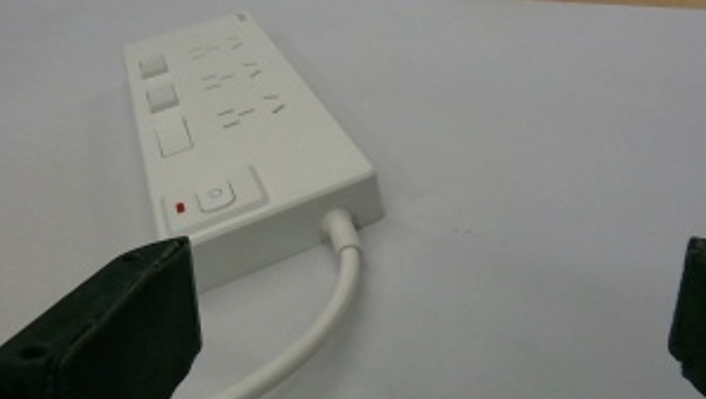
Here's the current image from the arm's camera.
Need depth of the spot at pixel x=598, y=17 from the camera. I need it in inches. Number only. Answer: 12.9
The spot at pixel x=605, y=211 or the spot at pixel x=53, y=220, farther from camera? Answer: spot at pixel x=53, y=220
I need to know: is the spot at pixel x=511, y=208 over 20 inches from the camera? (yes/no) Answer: No
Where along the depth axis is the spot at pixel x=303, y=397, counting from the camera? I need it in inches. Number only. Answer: 6.2
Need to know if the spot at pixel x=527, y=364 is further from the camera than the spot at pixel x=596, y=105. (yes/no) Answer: No
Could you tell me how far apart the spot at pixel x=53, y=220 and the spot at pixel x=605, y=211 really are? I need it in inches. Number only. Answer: 9.8
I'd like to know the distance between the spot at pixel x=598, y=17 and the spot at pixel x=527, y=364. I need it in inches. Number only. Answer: 10.4
